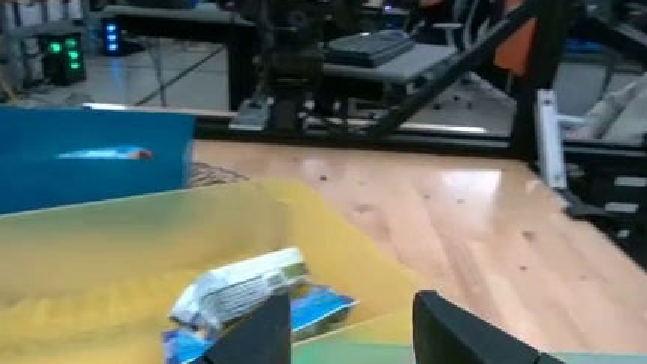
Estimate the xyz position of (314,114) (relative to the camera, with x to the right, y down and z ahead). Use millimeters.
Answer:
(-15, -103, 765)

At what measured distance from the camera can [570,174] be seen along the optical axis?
0.767 m

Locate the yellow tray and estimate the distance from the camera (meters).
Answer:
(76, 286), 0.352 meters

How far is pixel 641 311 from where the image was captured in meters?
0.395

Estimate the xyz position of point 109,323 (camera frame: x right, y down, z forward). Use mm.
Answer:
(-148, 97, 322)

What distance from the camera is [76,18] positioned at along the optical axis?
4.995 metres

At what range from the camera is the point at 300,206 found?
40.1 centimetres

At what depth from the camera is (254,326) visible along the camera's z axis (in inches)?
3.31

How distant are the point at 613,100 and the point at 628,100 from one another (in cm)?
4.9

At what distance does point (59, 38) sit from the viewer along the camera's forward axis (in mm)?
4484

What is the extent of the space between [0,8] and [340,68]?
4366mm

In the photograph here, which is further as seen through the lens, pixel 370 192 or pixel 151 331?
pixel 370 192

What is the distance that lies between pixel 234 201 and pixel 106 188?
12.5 centimetres

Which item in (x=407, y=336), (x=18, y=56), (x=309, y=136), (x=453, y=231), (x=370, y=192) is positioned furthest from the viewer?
(x=18, y=56)

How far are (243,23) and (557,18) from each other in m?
0.679

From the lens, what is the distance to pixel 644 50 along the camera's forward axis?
74.5 cm

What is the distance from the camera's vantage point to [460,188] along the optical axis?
2.054 feet

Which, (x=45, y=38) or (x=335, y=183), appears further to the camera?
(x=45, y=38)
